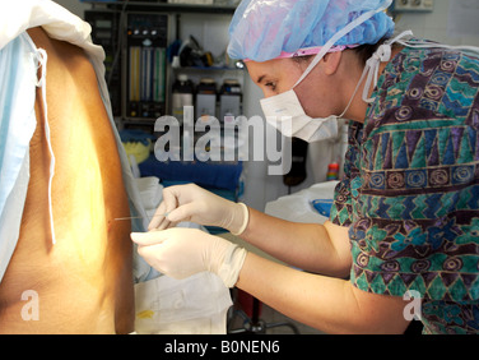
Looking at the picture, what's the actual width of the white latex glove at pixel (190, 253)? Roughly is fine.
8 cm
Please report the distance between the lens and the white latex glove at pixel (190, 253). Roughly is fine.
106 cm
